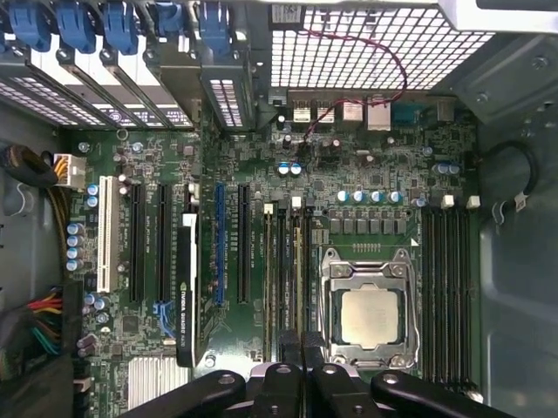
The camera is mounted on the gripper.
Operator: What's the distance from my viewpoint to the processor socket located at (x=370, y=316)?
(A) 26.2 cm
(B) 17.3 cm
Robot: (A)
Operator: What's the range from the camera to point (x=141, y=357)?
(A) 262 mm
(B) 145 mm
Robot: (A)
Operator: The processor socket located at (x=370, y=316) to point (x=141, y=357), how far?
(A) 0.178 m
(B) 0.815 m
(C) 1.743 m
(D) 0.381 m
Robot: (A)
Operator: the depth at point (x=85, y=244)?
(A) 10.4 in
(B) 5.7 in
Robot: (A)
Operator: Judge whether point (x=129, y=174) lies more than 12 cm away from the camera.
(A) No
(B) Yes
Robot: (B)
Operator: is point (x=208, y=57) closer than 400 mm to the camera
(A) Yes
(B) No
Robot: (A)
